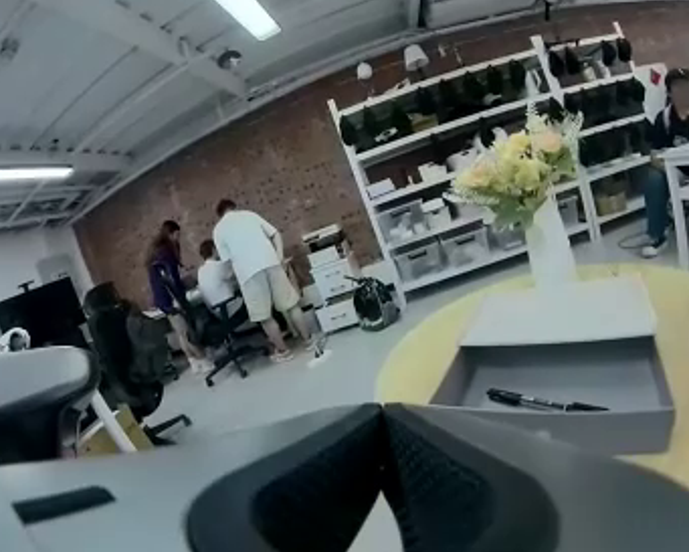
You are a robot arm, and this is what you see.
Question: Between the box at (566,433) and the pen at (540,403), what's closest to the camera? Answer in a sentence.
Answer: In the depth comparison of the box at (566,433) and the pen at (540,403), the closer one is the box.

